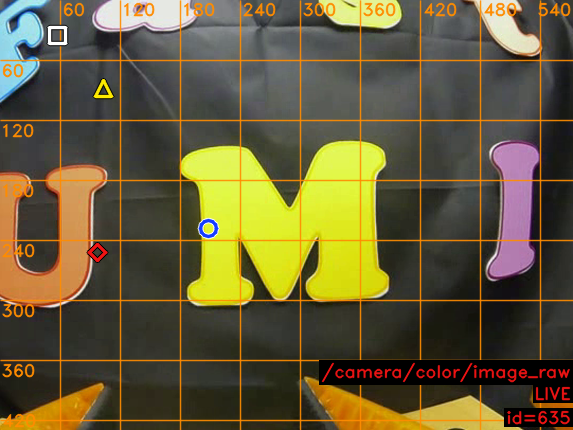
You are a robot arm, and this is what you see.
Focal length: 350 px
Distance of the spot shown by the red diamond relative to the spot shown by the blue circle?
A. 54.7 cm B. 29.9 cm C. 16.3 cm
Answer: C.
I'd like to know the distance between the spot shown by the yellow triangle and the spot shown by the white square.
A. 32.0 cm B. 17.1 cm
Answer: B.
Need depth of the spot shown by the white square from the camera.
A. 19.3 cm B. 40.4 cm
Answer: B.
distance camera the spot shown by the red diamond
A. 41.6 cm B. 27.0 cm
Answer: A.
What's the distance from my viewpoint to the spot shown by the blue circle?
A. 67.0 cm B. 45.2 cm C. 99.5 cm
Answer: B.
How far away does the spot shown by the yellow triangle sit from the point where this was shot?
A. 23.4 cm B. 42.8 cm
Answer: B.
